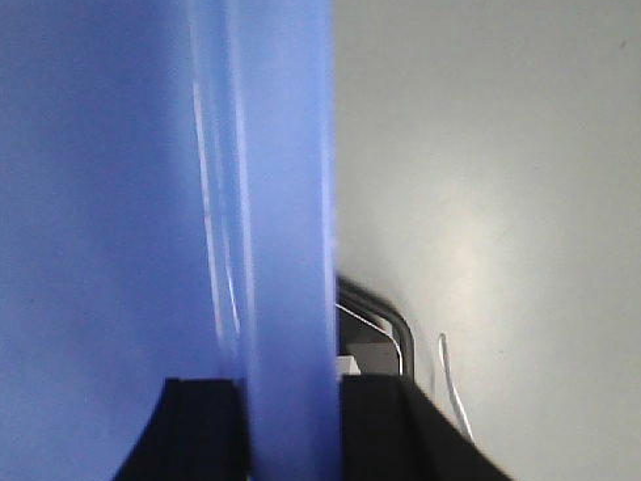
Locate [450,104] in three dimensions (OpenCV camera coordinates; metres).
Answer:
(0.180, -0.191, 0.923)

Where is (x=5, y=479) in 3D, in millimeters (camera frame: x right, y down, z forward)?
(-92, 70, 186)

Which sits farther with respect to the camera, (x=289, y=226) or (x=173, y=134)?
(x=173, y=134)

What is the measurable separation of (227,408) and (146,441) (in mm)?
13

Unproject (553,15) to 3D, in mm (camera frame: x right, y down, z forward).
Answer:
(313, -304, 904)

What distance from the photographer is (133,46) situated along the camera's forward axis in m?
0.143

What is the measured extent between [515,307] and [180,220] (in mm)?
914

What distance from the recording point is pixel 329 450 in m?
0.102

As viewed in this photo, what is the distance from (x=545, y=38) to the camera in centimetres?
90.7

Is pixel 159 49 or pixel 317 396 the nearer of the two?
pixel 317 396

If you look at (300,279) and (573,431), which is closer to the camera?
(300,279)

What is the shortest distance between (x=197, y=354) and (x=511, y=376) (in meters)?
0.927

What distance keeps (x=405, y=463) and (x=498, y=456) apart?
1125mm

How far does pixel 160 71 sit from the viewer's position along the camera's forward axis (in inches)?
6.41

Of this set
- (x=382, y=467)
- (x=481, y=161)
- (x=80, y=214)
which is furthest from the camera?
(x=481, y=161)

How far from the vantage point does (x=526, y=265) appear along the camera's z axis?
1.027m

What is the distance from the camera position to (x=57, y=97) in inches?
5.25

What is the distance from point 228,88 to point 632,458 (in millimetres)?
1272

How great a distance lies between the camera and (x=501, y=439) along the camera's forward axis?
87.7cm

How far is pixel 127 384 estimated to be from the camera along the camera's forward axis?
0.605 feet

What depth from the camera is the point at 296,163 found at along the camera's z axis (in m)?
0.100

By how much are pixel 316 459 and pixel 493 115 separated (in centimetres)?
86.3

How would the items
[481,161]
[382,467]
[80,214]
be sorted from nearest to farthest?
1. [382,467]
2. [80,214]
3. [481,161]
